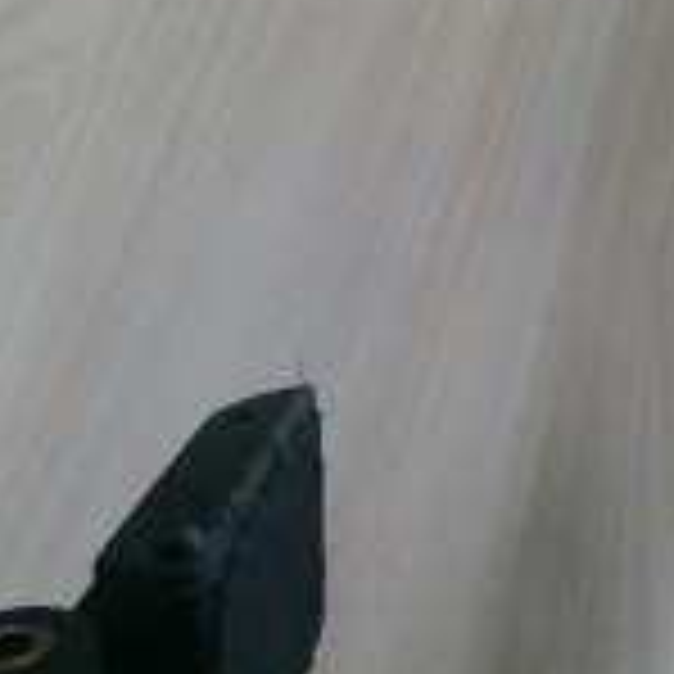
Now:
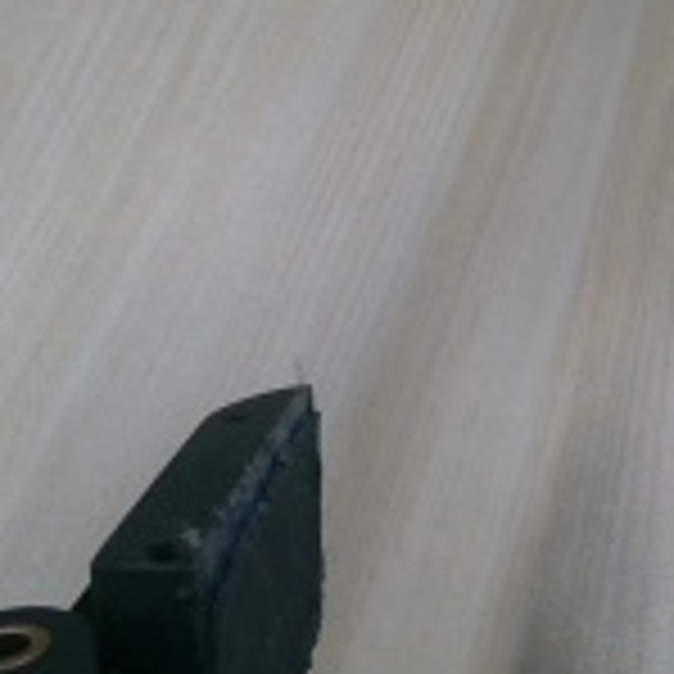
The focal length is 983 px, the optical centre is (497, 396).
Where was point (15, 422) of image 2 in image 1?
[18, 506]
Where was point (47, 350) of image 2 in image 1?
[46, 435]
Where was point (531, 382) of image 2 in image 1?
[499, 450]
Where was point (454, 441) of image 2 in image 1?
[428, 509]
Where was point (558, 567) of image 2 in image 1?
[527, 627]
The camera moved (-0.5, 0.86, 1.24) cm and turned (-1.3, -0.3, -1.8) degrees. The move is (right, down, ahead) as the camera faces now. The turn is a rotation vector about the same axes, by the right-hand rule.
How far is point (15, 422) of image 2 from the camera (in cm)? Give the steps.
In image 1: (18, 506)
Lens distortion: small
Corrected for the turn = (18, 506) rotated by (1.3, 0.3, 1.8) degrees = (22, 468)
Shift in y = 468 − 422 = 46 px
Pixels from centre = 468 − 396 = 72 px
Depth = (focal length × move down − pixels from centre × move ahead) ÷ shift = (983 × 0.86 − 72 × 1.24) ÷ 46 = (845.38 − 89.28) ÷ 46 = 756.1 ÷ 46 = 16.4 cm
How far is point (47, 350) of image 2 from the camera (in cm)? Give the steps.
In image 1: (46, 435)
Lens distortion: small
Corrected for the turn = (46, 435) rotated by (1.3, 0.3, 1.8) degrees = (52, 399)
Shift in y = 399 − 350 = 49 px
Pixels from centre = 399 − 396 = 3 px
Depth = (focal length × move down − pixels from centre × move ahead) ÷ shift = (983 × 0.86 − 3 × 1.24) ÷ 49 = (845.38 − 3.72) ÷ 49 = 841.66 ÷ 49 = 17.2 cm
